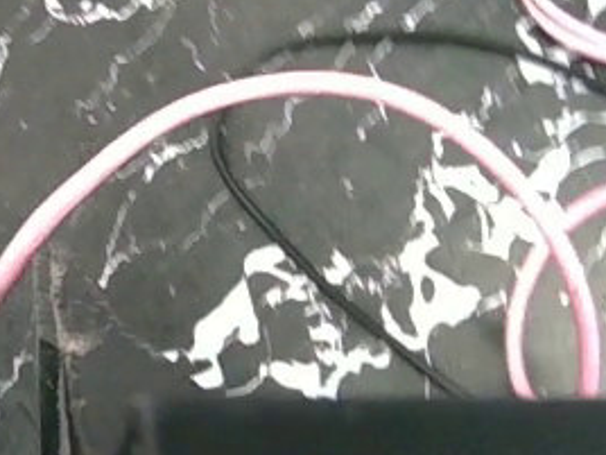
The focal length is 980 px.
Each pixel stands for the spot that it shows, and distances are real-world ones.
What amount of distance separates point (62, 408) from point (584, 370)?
25.8 centimetres

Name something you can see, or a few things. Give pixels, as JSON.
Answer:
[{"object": "pink cord", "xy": [267, 89]}]

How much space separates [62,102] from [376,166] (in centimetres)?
12.3

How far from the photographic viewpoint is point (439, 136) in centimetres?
34.4

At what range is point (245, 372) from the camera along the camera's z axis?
34.2cm

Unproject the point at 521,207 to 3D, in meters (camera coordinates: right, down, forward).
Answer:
(0.065, -0.007, 0.335)

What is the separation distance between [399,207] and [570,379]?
0.234 feet

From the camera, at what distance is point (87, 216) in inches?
14.36

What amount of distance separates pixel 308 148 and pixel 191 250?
0.055 m

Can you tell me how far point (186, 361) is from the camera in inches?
13.66

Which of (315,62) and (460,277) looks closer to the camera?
(460,277)

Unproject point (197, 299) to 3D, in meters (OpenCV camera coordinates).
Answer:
(-0.038, 0.025, 0.350)

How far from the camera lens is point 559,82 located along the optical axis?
34.0cm

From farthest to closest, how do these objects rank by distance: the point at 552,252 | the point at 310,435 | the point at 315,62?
the point at 315,62
the point at 552,252
the point at 310,435

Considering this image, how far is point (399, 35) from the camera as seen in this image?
35.3 cm

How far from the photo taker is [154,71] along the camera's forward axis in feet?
1.213

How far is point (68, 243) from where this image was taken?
36.5cm

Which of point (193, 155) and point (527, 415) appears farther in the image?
point (193, 155)
